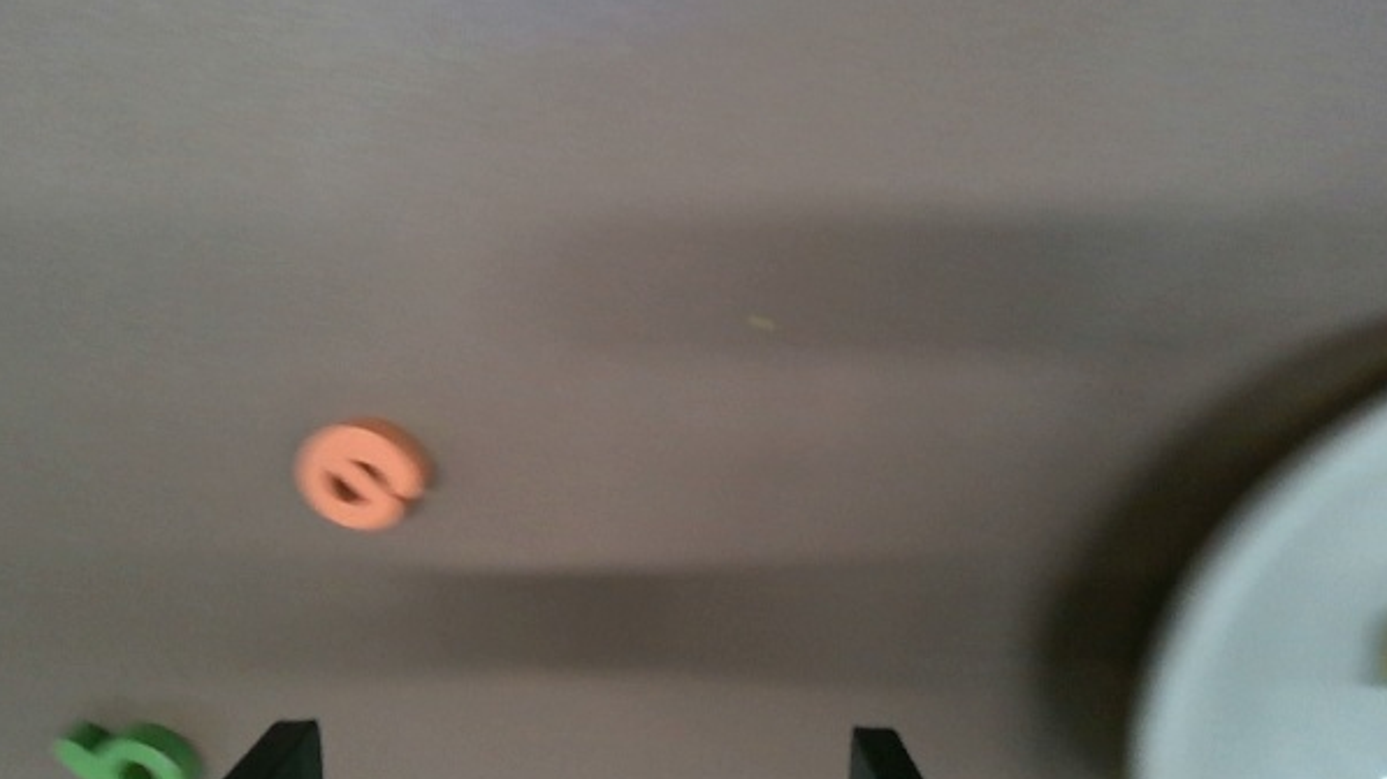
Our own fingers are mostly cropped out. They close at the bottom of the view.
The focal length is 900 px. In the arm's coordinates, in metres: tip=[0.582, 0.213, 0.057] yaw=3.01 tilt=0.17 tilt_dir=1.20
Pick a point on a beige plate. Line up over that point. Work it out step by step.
Beige plate: pixel (1274, 722)
Where the gripper would land: (617, 589)
Offset right in the image ≈ 0.166 m
Offset up in the image ≈ -0.033 m
Image right, in the arm's axes = (cos(yaw), sin(yaw)) = (cos(3.01), sin(3.01)) = (-0.991, 0.131)
Image up, in the arm's axes = (-sin(yaw), cos(yaw)) = (-0.131, -0.991)
Move = offset right × image right + offset up × image up = 0.166 × (-0.991, 0.131) + (-0.033) × (-0.131, -0.991) = (-0.160, 0.054) m
Target = tip + move = (0.582, 0.213) + (-0.160, 0.054) = (0.422, 0.267) m
Length of the move = √((-0.160)² + 0.054²) = 0.169 m
Already lined up (within 0.02 m)? 0.169 ≥ 0.02, so no
